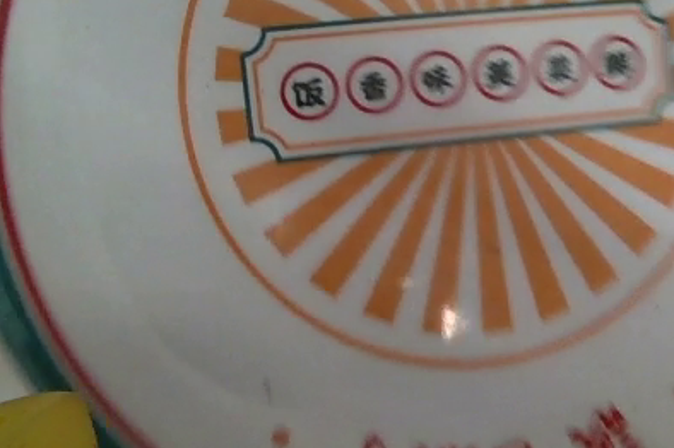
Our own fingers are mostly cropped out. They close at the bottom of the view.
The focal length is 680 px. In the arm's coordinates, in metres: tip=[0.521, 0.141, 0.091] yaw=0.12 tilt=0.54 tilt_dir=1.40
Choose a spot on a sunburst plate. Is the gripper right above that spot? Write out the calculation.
Sunburst plate: at (452, 113)
Where the gripper would land: (393, 371)
Gap right in the picture ≈ 0.011 m
Gap up in the picture ≈ 0.052 m
Picture right, in the arm's axes = (cos(yaw), sin(yaw)) = (cos(0.12), sin(0.12)) = (0.993, 0.120)
Picture up, in the arm's axes = (-sin(yaw), cos(yaw)) = (-0.120, 0.993)
Move = gap right × picture right + gap up × picture up = 0.011 × (0.993, 0.120) + 0.052 × (-0.120, 0.993) = (0.005, 0.053) m
New position = tip + move = (0.521, 0.141) + (0.005, 0.053) = (0.526, 0.194) m
Distance to move = √(0.005² + 0.053²) = 0.053 m
Lined up (within 0.02 m)? 0.053 ≥ 0.02, so no
